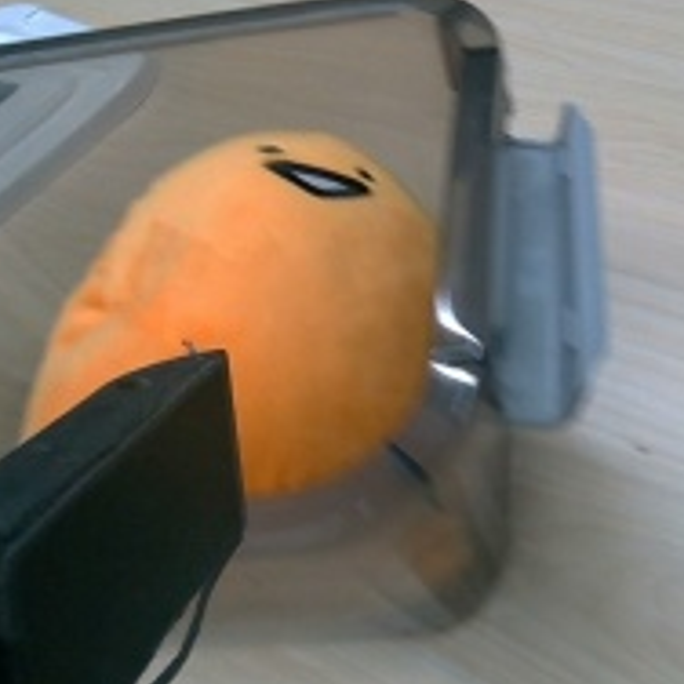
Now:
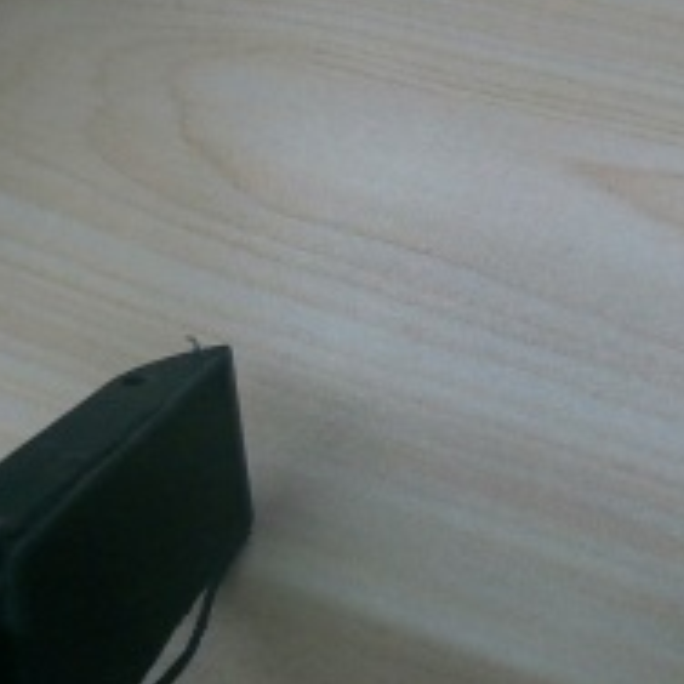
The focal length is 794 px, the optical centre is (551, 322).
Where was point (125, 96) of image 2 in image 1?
[673, 612]
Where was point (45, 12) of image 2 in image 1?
[618, 543]
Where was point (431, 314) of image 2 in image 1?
out of view
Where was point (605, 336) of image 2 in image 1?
out of view
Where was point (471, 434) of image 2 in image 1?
out of view
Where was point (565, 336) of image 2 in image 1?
out of view
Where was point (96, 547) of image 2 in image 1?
on the gripper
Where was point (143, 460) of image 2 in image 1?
on the gripper
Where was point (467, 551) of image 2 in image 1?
out of view
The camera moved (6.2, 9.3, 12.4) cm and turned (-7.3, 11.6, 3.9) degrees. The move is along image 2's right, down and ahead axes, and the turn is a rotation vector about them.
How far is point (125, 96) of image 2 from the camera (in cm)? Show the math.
In image 1: (673, 612)
Lens distortion: small
Corrected for the turn = (673, 612) rotated by (7.3, -11.6, -3.9) degrees = (525, 496)
Parallax in x = 525 - 125 = 400 px
Pixels from centre = 525 - 551 = -26 px
Depth = (focal length * move right - pixels from centre * move ahead) / parallax = (794 * 6.2 - (-26) * 12.4) / 400 = (4922.8 - (-322.4)) / 400 = 5245.2 / 400 = 13.1 cm
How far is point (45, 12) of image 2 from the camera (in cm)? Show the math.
In image 1: (618, 543)
Lens distortion: small
Corrected for the turn = (618, 543) rotated by (7.3, -11.6, -3.9) degrees = (468, 438)
Parallax in y = 438 - 12 = 426 px
Pixels from centre = 438 - 322 = 116 px
Depth = (focal length * move down - pixels from centre * move ahead) / parallax = (794 * 9.3 - 116 * 12.4) / 426 = (7384.2 - 1438.4) / 426 = 5945.8 / 426 = 14.0 cm
